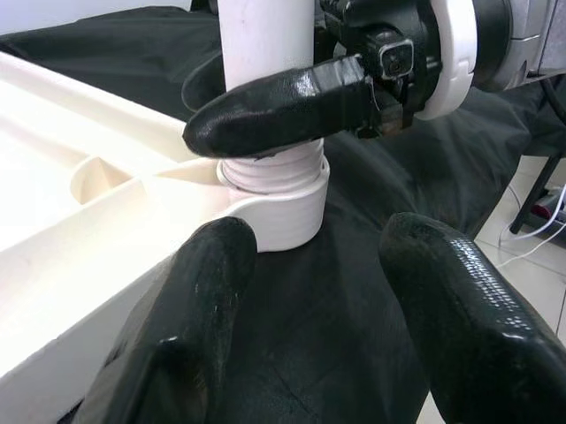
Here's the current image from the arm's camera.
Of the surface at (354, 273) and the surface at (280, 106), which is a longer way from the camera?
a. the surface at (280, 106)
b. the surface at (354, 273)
b.

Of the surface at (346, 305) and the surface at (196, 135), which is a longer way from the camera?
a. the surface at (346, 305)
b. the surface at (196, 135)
a.

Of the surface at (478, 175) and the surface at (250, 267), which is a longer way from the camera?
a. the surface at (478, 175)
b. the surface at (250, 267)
a.

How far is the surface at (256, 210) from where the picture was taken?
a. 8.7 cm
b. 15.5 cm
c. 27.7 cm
b.

